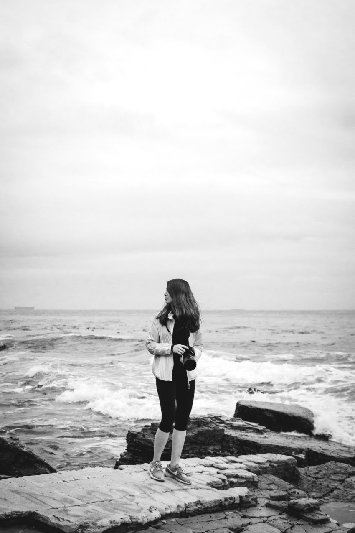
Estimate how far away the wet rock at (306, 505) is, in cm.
453.5
